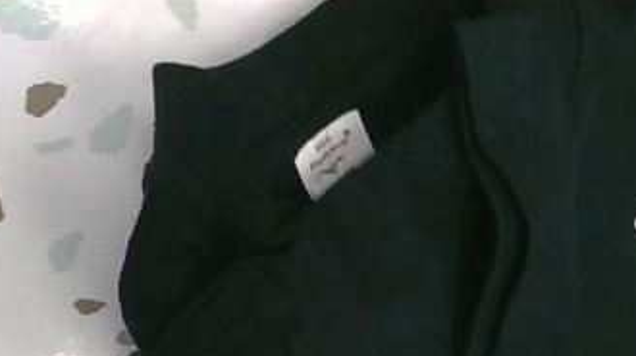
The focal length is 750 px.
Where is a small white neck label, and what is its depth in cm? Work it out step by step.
Pixel: (342, 145)
Endpoints: (301, 178), (365, 129)
Span in pixels = √((365 - 301)² + (178 - 129)²) = 81 px
Real span ≈ 2.5 cm
Depth = focal length · real span / span in pixels = 750 · 2.5 / 81 = 23.1 cm
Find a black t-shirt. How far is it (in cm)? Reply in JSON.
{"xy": [542, 318], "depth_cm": 25.1}
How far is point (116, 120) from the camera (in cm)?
21.8
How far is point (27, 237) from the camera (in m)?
0.219
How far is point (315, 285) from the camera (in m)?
0.223
